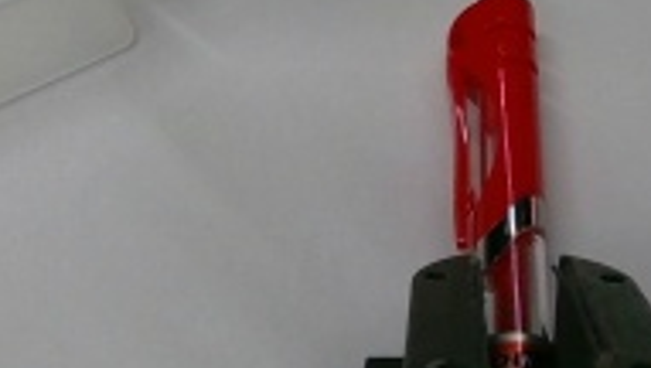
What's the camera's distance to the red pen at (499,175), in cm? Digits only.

10.1

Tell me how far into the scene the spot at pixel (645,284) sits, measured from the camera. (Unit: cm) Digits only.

11.1

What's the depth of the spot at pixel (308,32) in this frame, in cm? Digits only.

15.2

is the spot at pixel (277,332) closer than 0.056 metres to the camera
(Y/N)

N.

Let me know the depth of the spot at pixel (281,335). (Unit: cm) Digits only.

11.8

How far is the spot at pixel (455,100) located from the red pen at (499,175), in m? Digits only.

0.028

